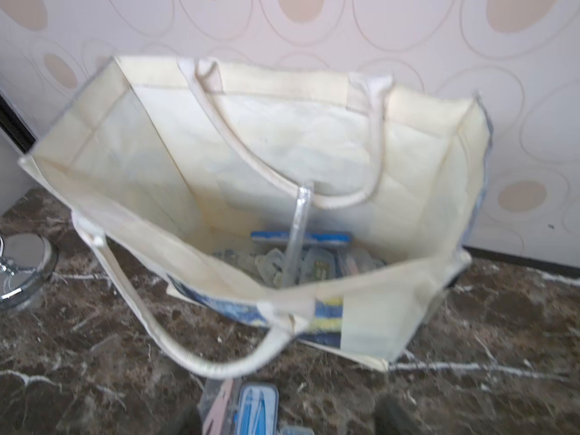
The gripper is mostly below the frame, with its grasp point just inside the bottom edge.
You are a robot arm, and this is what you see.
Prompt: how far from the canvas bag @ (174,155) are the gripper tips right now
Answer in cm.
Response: 37.2 centimeters.

